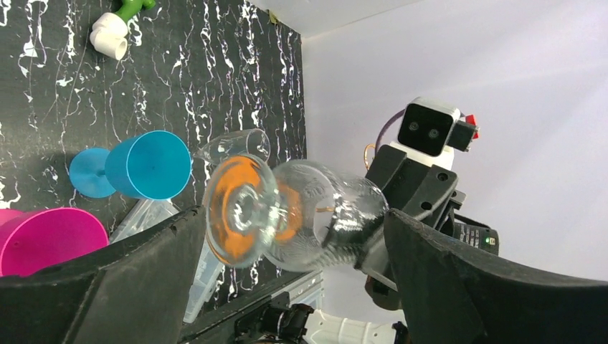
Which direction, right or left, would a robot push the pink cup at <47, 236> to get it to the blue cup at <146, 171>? Right.
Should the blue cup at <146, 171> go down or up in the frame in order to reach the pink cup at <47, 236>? Down.
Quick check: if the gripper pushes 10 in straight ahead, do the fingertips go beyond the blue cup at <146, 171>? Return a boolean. True
